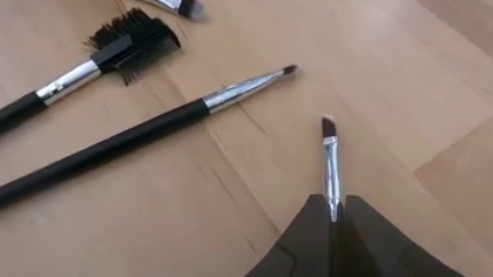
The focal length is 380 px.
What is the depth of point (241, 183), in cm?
11.1
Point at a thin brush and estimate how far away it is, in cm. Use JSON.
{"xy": [128, 141], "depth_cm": 11.4}
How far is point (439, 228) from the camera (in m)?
0.109
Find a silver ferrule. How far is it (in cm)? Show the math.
Pixel: (86, 72)
Opposite edges: (41, 98), (97, 65)
Size in the image = √((97 − 41)² + (98 − 65)²) = 65 px
Real size ≈ 2.0 cm
Depth = focal length × real size / size in the image = 380 × 2.0 / 65 = 11.7 cm
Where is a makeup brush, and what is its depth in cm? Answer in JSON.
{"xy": [133, 40], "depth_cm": 13.3}
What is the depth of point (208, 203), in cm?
10.8
